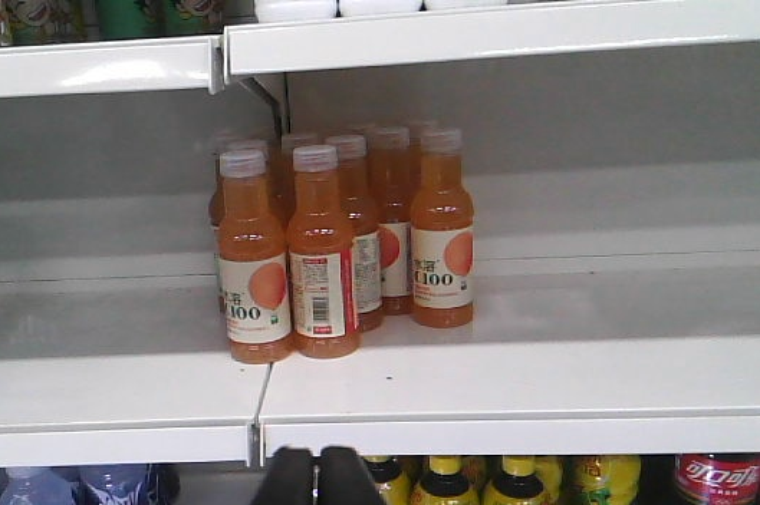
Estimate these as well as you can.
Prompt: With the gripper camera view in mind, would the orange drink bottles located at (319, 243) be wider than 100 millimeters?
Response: No

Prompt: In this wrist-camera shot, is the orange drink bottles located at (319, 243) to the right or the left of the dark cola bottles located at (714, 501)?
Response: Left

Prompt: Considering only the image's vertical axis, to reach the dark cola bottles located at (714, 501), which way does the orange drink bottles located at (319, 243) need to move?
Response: Down

